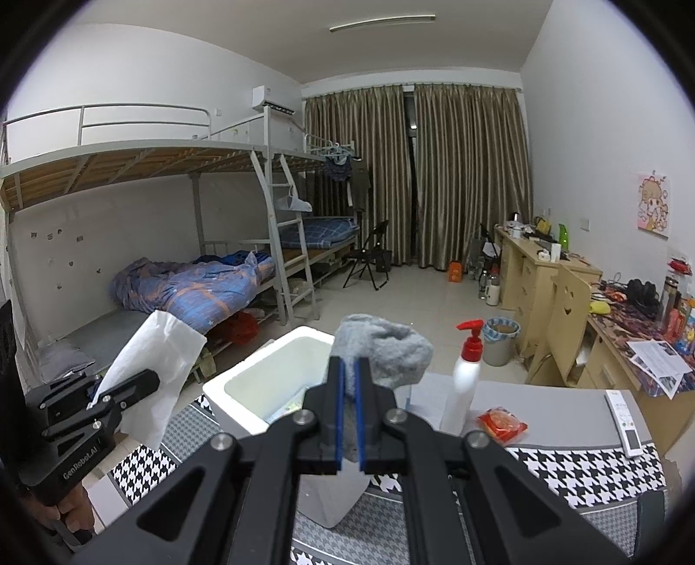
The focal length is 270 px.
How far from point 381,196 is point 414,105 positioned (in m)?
1.51

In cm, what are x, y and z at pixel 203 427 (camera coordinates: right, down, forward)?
(-25.6, 23.1, 37.9)

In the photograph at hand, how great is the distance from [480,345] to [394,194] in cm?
362.8

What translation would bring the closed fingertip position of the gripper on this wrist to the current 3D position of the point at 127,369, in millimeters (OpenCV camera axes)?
(-159, 16, 7)

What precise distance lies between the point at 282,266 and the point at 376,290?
139.3 cm

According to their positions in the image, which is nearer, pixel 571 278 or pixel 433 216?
pixel 571 278

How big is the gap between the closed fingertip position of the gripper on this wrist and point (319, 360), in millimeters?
246

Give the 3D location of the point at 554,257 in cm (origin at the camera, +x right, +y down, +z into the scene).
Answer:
(135.1, -25.0, 135.3)

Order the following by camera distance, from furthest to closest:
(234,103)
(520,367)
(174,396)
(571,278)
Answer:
(234,103), (520,367), (571,278), (174,396)

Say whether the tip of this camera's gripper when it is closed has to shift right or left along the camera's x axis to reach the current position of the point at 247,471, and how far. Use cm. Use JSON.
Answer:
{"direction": "left", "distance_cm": 3.0}

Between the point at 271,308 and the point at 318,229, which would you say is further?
the point at 318,229

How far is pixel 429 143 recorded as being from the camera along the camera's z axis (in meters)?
3.10

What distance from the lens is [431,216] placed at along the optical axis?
3.47 metres

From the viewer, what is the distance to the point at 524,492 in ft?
0.14

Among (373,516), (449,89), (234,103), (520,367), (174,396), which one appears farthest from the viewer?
(449,89)

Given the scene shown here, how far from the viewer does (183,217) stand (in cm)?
213.5

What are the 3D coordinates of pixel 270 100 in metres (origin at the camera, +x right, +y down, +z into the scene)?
(-1.043, -2.629, 2.766)

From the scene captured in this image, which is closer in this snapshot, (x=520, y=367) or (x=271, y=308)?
(x=520, y=367)

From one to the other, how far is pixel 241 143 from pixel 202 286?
1011 mm

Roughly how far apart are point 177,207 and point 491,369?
2963 millimetres

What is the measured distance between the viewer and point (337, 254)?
11.574 feet

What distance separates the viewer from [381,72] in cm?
290.5

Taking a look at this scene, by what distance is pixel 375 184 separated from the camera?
3606 mm

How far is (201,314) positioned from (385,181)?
3141 mm

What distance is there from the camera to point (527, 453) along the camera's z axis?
0.29m

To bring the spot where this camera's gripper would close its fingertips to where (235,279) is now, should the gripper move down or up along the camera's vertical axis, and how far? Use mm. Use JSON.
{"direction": "up", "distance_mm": 136}

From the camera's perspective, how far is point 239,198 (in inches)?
110.32
